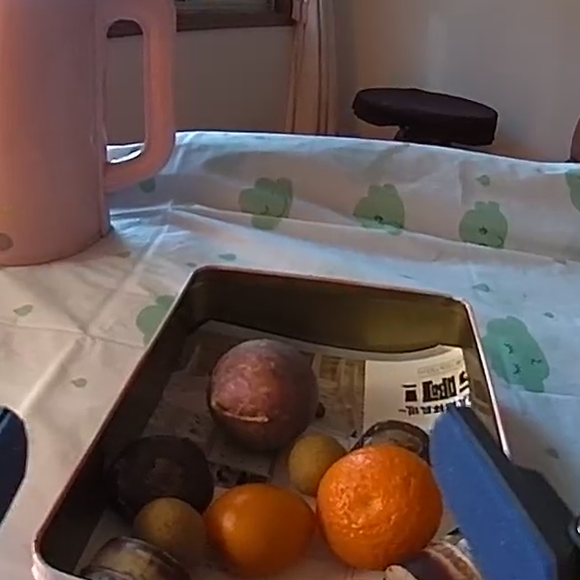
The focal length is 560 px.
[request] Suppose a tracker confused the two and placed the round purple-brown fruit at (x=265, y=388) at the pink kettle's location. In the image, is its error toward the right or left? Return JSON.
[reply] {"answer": "left"}
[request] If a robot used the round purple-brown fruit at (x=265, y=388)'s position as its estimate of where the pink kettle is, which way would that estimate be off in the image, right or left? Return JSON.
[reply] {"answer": "right"}
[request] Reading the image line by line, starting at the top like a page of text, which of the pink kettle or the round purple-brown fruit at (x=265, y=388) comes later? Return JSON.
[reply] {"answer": "the round purple-brown fruit"}
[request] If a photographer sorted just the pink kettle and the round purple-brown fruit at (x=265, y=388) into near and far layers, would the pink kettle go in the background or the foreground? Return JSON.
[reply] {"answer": "the background"}
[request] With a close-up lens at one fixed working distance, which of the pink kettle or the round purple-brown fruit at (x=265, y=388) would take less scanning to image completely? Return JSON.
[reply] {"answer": "the round purple-brown fruit"}
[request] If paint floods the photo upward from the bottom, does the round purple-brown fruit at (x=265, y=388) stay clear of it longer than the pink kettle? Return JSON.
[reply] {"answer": "no"}
